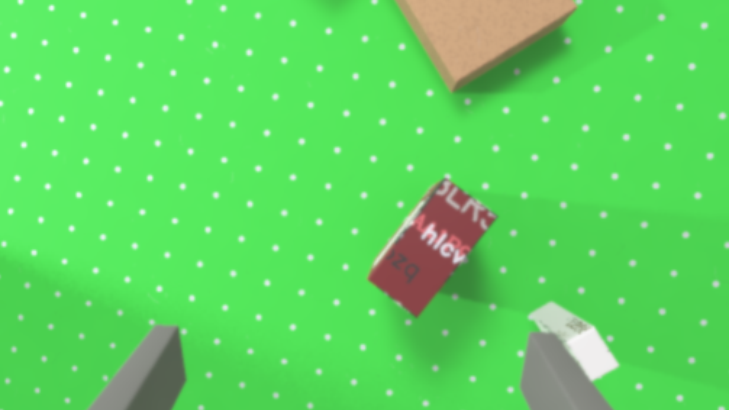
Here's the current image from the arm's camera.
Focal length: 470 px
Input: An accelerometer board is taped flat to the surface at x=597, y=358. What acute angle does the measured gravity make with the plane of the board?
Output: 90°
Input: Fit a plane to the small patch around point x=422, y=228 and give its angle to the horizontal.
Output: 0°
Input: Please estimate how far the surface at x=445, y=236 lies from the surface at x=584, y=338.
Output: 3 in
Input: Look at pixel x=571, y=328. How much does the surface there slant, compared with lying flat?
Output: 90°
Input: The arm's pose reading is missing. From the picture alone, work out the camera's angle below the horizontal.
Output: 86°
